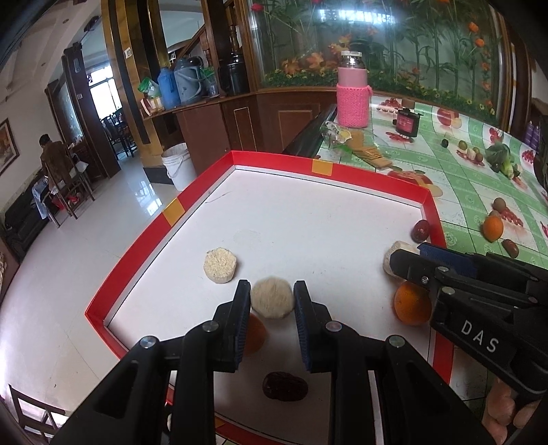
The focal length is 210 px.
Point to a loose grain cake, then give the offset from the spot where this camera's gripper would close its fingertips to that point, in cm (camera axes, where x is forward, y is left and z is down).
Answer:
[220, 266], offset (2.6, 3.9, -0.8)

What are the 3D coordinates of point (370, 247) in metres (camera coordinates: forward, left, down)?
(0.176, -0.088, 0.014)

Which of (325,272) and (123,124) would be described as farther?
(123,124)

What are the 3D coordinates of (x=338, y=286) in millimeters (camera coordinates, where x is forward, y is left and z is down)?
(153, -51, 42)

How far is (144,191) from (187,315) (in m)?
2.27

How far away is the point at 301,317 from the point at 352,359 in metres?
0.04

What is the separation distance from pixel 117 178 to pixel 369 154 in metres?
3.31

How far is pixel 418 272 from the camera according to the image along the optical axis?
10.4 centimetres

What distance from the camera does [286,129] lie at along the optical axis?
131.0cm

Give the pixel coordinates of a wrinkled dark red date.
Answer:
(284, 385)

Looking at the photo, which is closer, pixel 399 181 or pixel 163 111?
pixel 399 181

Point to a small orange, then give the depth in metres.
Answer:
[256,337], 0.116 metres

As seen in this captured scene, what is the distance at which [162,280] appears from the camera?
16.7 centimetres

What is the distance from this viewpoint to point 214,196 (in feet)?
0.80

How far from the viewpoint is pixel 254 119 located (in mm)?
1304

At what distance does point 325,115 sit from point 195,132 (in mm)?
1178

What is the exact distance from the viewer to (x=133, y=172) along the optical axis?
2448 mm

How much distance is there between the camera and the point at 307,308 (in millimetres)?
92

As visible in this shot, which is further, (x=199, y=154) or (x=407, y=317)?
(x=199, y=154)

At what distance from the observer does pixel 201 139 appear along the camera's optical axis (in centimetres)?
138.7
